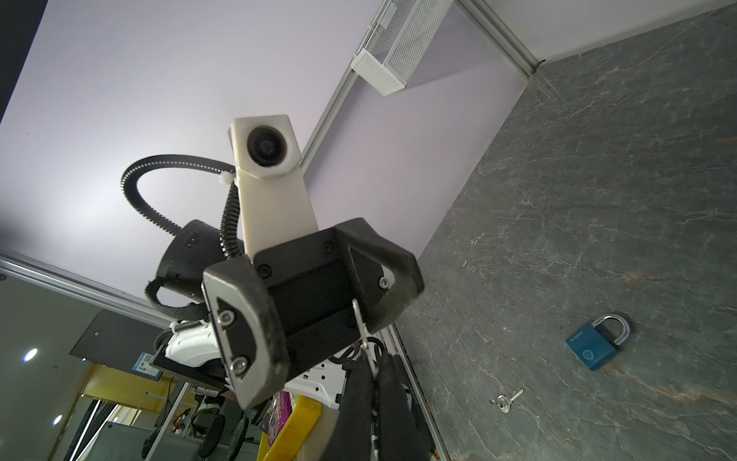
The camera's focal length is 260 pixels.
the spot at (276, 260) depth (from camera) ... 6 inches
the spot at (179, 112) depth (from camera) ... 23 inches
the spot at (271, 121) depth (from camera) ... 6 inches
the spot at (655, 68) depth (from camera) ... 15 inches
the spot at (680, 236) depth (from camera) ... 11 inches
the spot at (591, 71) depth (from camera) ... 19 inches
depth reading for the spot at (81, 243) ... 24 inches
